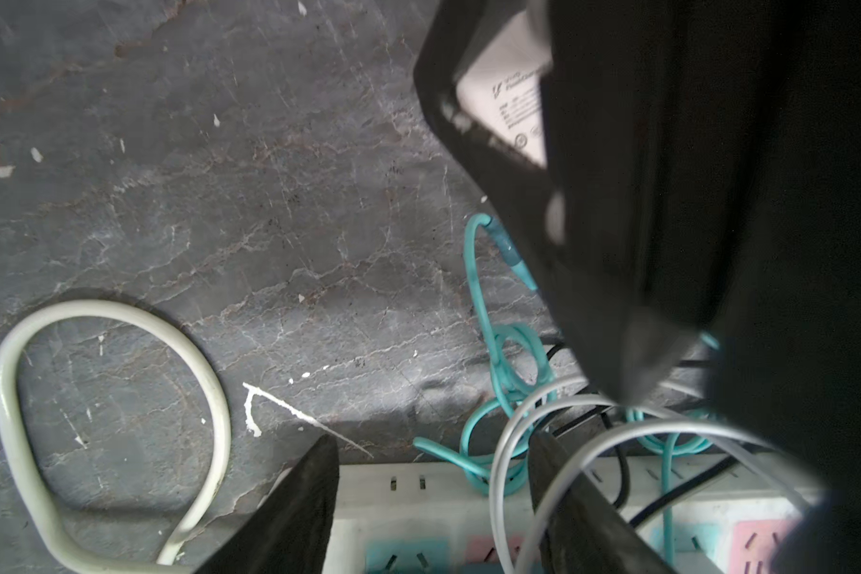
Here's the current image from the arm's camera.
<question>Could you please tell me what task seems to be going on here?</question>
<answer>Possibly handling cables or plugs</answer>
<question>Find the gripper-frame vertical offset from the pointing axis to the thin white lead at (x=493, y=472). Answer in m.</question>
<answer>0.043 down</answer>
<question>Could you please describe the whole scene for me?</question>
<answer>A grey, veined surface with white flecks fills much of the view, with a thick off-white cable looped on the left. Along the bottom is a white power strip with blue and pink socket areas, and teal, white and black cables are tangled near it. Dark gripper fingers reach in from the bottom, and a large black object with a white label covers much of the right side.</answer>
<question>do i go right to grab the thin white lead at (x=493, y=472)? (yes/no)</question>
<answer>yes</answer>
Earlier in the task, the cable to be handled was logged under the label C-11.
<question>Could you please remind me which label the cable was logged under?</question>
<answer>The cable was logged under the label C-11.</answer>
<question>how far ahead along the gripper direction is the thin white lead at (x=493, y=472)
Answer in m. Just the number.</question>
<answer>0.023</answer>
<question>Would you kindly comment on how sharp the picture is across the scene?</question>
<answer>The dark object close to the camera on the right looks blurry, while the grey surface behind it is clearer.</answer>
